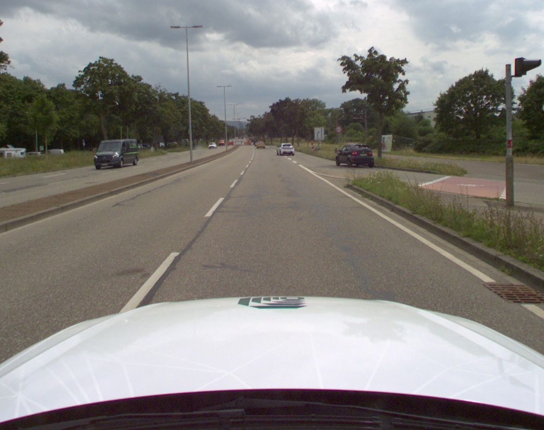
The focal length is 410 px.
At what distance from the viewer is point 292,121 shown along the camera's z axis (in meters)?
76.6

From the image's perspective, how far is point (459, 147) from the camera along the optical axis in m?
57.0

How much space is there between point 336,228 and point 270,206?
2.89 metres

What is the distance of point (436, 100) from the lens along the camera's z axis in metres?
57.9

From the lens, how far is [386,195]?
33.8 ft

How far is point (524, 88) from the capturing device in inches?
2038

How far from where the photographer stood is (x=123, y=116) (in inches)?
2226

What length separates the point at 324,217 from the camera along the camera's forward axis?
848cm

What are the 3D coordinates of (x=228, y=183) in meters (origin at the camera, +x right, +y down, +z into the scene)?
(-1.71, -1.29, 16.05)

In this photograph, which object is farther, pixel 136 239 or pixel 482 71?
pixel 482 71

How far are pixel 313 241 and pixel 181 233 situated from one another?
2.28 m

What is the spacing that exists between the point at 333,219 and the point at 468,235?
2631 millimetres

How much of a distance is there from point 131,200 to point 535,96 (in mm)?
55439

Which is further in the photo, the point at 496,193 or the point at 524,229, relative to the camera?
the point at 496,193

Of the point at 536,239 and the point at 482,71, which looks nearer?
the point at 536,239

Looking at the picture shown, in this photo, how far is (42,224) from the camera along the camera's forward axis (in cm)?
806

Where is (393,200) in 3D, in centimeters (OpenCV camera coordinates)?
(281, -38, 955)

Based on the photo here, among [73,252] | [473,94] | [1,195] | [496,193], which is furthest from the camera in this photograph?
[473,94]

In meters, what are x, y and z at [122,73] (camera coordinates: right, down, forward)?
(-17.56, -16.27, 45.20)

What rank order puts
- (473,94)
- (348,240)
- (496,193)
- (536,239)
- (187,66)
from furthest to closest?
1. (473,94)
2. (187,66)
3. (496,193)
4. (348,240)
5. (536,239)

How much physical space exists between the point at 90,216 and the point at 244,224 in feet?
12.1

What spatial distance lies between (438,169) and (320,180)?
345 inches

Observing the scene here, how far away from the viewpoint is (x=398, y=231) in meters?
7.20
